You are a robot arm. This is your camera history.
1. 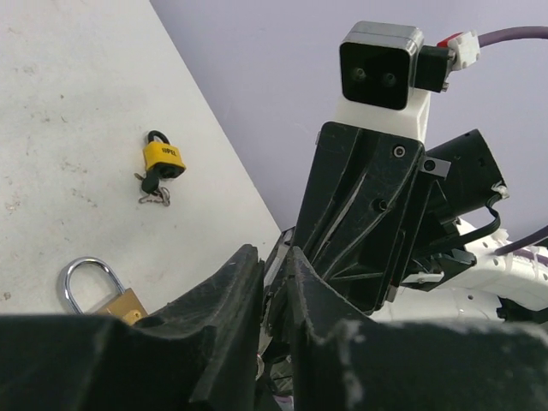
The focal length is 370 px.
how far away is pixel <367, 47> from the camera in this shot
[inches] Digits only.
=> 7.9
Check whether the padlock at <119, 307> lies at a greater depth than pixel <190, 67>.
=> nope
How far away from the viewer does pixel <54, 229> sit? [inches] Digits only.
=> 13.1
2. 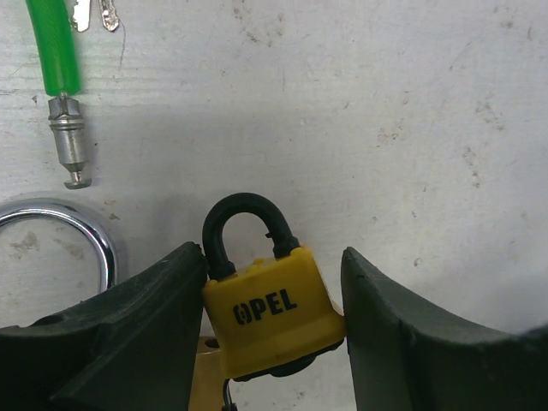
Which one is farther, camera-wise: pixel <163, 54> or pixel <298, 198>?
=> pixel <298, 198>
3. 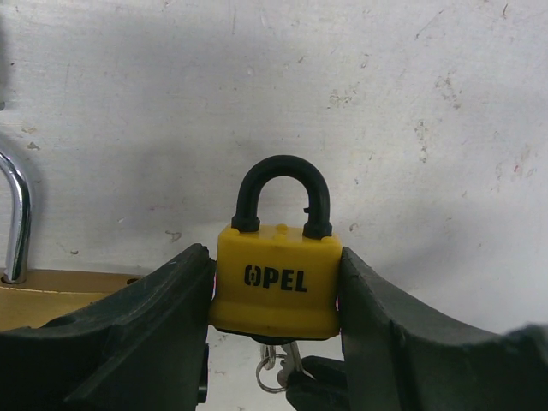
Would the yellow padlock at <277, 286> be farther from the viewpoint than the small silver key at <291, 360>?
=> nope
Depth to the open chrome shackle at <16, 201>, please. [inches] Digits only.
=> 5.6
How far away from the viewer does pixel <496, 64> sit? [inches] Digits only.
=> 8.9
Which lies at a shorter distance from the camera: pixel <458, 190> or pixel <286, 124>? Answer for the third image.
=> pixel <286, 124>
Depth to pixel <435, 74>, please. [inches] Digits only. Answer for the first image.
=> 8.0
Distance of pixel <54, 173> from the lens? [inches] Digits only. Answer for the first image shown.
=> 14.0
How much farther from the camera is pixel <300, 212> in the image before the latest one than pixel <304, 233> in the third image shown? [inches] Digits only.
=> 2.2
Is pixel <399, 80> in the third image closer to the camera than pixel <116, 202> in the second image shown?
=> nope
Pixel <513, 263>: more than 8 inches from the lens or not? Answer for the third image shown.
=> yep
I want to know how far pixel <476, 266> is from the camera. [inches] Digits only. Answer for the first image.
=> 13.5
